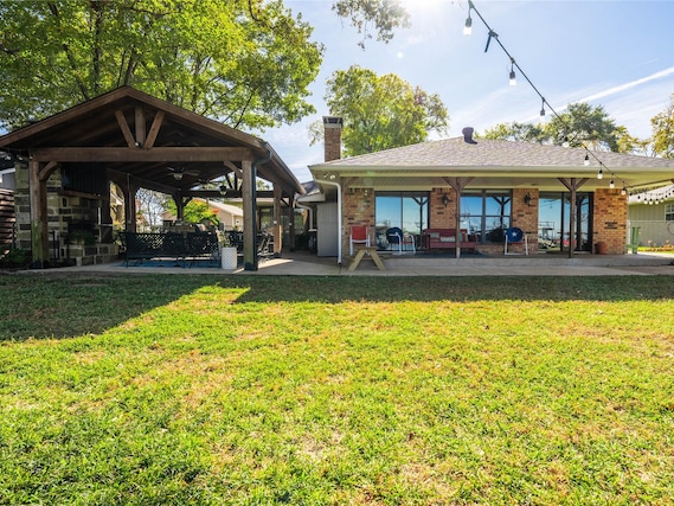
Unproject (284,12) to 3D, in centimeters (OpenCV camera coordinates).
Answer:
(-213, -994, 1486)

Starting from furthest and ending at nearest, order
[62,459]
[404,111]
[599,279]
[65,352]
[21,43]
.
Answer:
[404,111], [21,43], [599,279], [65,352], [62,459]

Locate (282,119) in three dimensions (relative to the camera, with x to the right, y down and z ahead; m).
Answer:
(-2.70, -6.71, 18.00)

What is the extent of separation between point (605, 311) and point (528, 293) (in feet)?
4.02

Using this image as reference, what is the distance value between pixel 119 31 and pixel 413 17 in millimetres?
9516

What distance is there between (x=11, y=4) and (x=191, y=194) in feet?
23.6

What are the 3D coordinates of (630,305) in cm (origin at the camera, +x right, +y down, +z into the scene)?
(426, 75, 497)

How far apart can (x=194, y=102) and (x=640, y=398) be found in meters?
17.8

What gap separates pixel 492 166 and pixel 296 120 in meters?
12.2

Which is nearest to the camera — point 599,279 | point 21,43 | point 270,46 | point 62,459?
point 62,459

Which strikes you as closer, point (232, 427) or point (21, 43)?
point (232, 427)

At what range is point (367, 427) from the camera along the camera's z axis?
209 cm

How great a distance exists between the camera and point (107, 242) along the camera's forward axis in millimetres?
10793

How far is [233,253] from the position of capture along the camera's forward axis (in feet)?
28.8

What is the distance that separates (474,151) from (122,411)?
1069 cm

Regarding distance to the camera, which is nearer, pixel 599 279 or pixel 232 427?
pixel 232 427

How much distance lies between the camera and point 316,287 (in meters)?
6.37

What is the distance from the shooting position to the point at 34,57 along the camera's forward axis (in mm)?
11598

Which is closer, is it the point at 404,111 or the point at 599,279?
the point at 599,279

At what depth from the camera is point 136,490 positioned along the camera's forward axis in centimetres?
166

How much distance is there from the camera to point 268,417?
220cm

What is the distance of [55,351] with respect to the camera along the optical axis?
130 inches

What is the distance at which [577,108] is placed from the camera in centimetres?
2806
